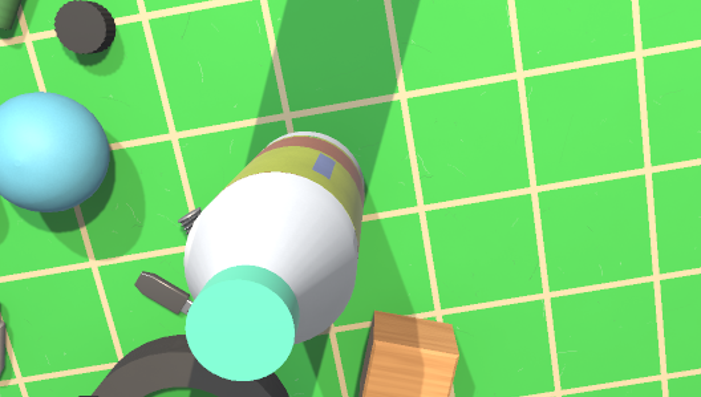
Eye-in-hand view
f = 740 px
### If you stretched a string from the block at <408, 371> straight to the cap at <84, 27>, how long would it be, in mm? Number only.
227

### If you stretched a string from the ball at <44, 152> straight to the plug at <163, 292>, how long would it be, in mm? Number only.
102

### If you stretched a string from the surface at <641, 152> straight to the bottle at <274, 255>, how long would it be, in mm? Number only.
234

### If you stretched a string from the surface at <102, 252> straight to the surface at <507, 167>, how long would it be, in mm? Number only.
219

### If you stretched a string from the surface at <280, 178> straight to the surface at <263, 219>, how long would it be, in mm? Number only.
28

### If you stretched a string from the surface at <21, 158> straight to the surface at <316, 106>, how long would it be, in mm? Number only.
138

